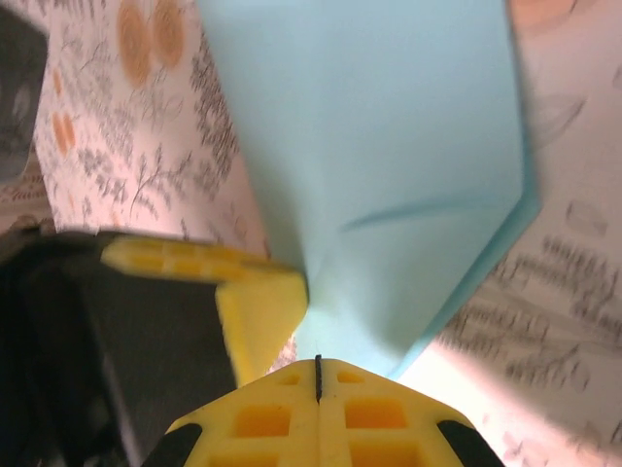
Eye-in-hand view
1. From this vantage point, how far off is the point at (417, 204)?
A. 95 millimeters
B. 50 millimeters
A
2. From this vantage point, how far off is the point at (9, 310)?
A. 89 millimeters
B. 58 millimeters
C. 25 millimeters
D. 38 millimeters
A
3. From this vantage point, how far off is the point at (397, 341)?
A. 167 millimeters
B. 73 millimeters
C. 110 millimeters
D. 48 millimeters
C
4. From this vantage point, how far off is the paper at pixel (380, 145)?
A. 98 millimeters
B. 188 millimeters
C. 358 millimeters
A
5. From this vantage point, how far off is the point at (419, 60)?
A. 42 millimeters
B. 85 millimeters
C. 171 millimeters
B
